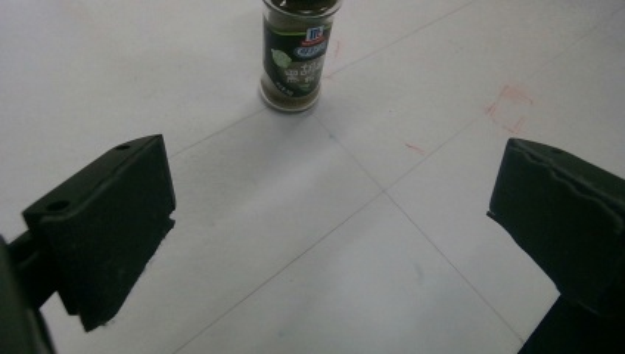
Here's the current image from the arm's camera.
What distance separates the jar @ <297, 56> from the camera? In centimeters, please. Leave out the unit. 17.1
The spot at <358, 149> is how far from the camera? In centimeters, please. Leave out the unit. 20.9
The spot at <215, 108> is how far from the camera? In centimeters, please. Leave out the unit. 21.0
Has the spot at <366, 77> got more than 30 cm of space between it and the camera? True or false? False.
